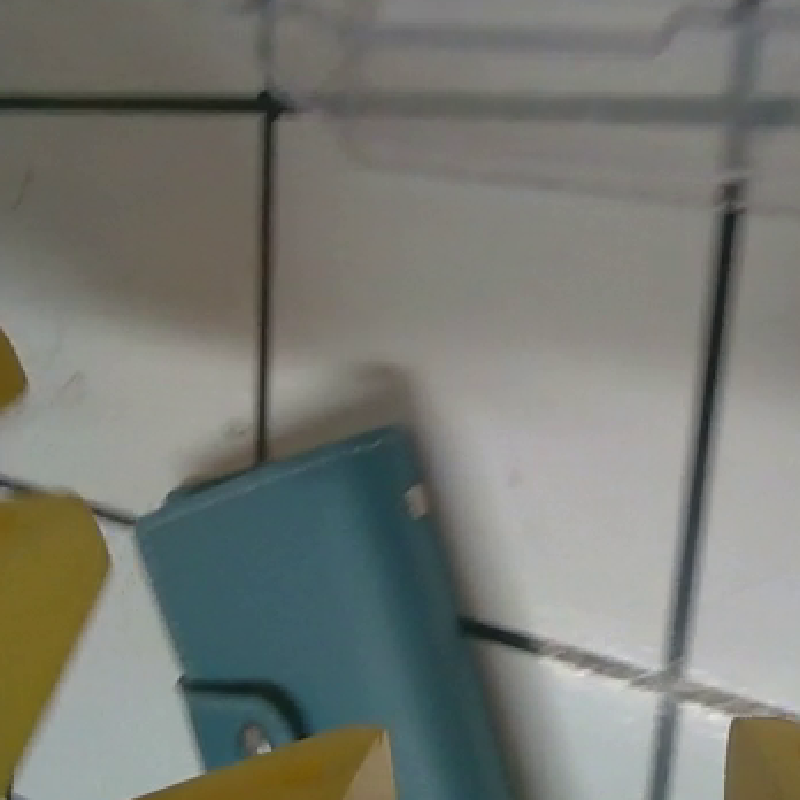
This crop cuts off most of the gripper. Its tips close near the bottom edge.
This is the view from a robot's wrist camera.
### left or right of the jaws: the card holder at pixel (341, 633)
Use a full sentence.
From the hand's current position, the card holder at pixel (341, 633) is to the left.

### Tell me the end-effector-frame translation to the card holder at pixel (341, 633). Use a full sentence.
Using the gripper's own axes, the move from the fingertips to the card holder at pixel (341, 633) is 40 mm to the left, 39 mm down and 70 mm forward.

